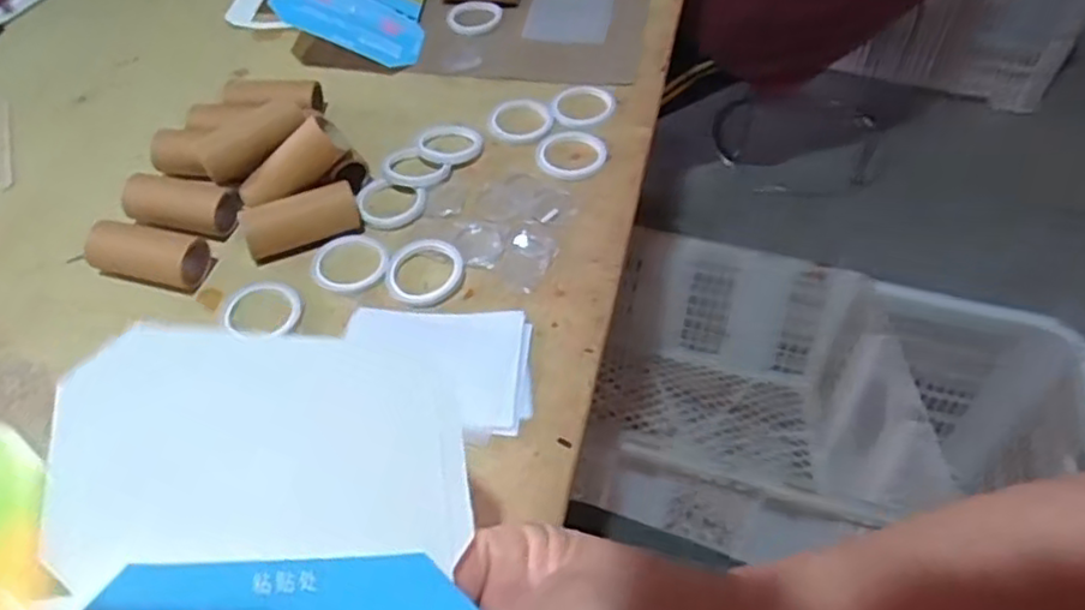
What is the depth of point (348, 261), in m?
0.484
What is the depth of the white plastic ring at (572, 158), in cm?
53.8
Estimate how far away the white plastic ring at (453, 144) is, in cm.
56.0
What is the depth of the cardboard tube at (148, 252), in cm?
49.5
